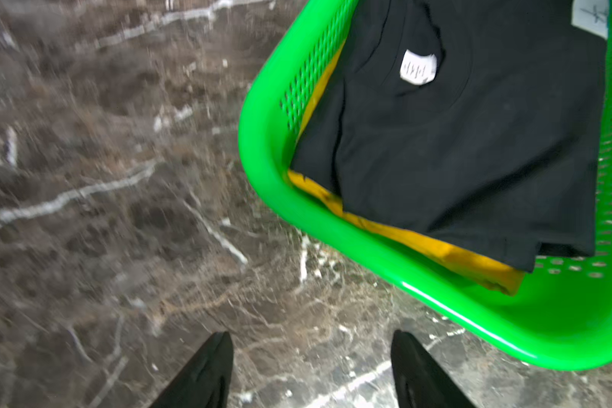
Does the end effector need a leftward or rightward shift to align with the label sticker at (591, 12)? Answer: right
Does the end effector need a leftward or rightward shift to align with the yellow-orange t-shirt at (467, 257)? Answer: right
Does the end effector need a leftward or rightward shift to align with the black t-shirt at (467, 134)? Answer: right
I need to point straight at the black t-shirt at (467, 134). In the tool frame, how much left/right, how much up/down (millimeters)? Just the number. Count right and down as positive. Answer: 126, -37
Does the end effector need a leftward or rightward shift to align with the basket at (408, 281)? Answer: right
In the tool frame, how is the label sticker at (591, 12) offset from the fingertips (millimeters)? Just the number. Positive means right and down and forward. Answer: 250, -123, 212
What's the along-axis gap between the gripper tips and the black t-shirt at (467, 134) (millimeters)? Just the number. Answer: 145
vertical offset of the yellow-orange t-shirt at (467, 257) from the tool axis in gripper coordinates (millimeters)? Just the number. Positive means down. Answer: 39
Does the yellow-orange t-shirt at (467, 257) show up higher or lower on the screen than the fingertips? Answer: higher
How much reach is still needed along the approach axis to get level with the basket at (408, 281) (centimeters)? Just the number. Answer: 4.7
